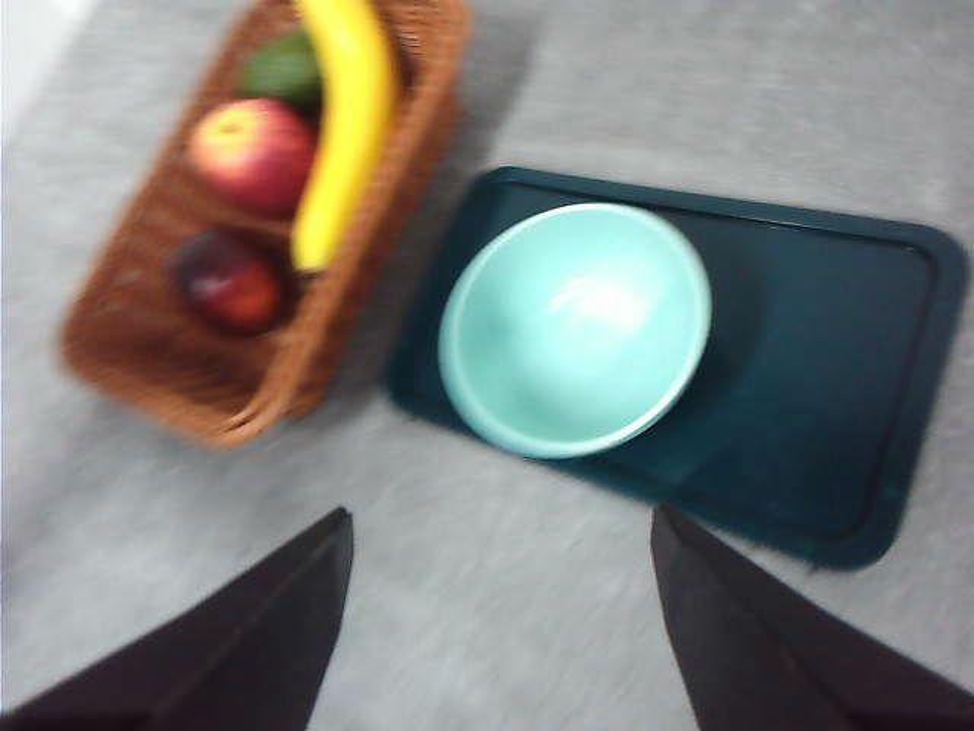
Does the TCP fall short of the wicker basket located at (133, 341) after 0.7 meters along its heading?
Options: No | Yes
No

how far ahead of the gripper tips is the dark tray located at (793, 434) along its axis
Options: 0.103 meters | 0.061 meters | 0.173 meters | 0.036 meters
0.173 meters

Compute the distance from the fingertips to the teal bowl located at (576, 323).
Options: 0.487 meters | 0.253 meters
0.253 meters

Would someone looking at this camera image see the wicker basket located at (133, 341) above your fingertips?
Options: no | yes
yes

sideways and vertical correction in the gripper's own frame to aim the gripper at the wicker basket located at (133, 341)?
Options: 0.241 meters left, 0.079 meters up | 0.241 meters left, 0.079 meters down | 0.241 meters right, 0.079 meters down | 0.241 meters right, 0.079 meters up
0.241 meters left, 0.079 meters down

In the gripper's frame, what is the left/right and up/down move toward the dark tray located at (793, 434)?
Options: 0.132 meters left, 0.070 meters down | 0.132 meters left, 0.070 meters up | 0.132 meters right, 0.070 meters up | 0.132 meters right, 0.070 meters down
0.132 meters right, 0.070 meters down

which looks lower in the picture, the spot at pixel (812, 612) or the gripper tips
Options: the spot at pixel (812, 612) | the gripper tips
the spot at pixel (812, 612)

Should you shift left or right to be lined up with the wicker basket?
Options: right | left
left

